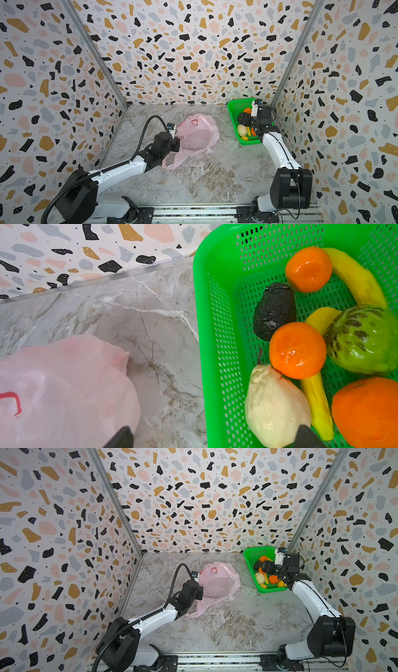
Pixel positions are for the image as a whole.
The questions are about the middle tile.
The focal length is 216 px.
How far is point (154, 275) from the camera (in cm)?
46.7
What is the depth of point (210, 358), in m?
0.242
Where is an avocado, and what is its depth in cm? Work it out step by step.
Location: (274, 310)
Endpoints: (252, 325), (293, 294)
Size in the image = √((293 - 252)² + (325 - 294)²) = 51 px
True size ≈ 6.6 cm
Depth = focal length × true size / size in the image = 216 × 6.6 / 51 = 28.0 cm
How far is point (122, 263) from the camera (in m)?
0.517
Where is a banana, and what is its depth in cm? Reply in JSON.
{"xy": [357, 280], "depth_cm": 29.1}
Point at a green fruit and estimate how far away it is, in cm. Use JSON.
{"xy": [368, 340], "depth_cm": 21.4}
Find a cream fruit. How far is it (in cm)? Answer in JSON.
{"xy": [274, 406], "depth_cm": 22.2}
